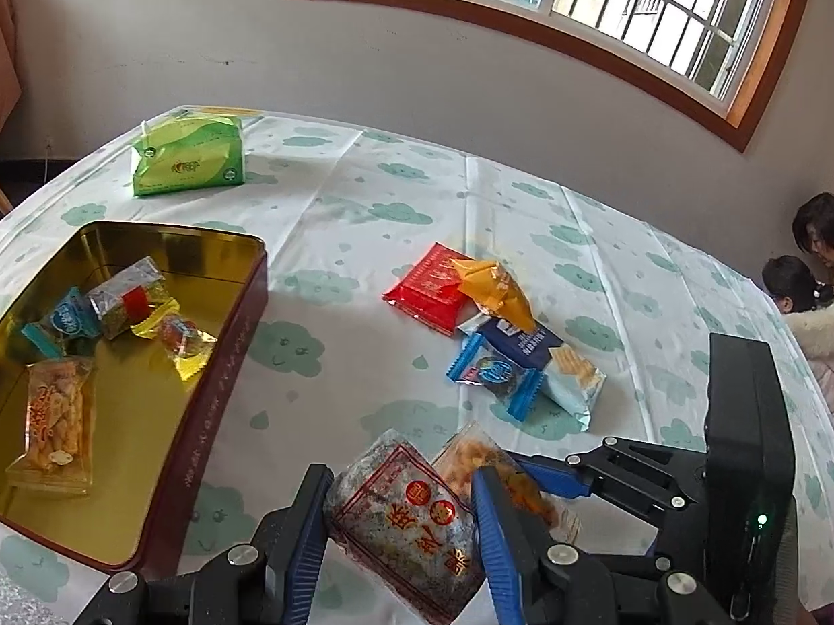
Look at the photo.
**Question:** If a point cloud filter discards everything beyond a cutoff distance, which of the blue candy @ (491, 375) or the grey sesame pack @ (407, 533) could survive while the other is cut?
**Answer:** the grey sesame pack

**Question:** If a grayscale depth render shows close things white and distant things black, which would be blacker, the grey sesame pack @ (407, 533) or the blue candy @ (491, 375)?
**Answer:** the blue candy

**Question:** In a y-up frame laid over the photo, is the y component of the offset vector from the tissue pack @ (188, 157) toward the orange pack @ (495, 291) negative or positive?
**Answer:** negative

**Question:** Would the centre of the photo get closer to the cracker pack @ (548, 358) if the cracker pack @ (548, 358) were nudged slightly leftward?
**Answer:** yes

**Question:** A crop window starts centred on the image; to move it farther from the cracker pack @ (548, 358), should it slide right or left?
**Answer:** left

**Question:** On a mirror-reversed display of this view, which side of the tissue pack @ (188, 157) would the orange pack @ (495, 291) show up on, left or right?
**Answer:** left

